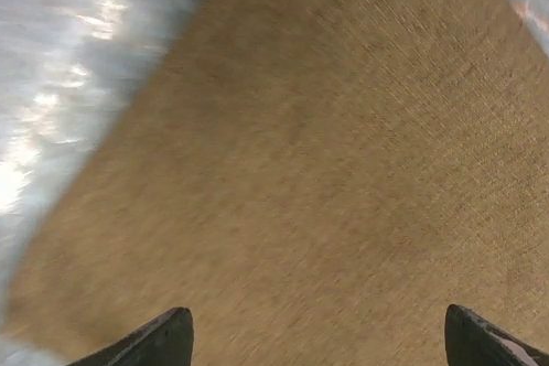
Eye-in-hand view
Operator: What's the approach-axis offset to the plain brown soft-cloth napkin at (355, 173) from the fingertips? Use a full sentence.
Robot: The axial distance from the jaws to the plain brown soft-cloth napkin at (355, 173) is 0.083 m.
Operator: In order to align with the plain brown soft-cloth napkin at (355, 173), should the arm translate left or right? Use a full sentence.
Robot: Compared with the jaws, the plain brown soft-cloth napkin at (355, 173) is off to the right.
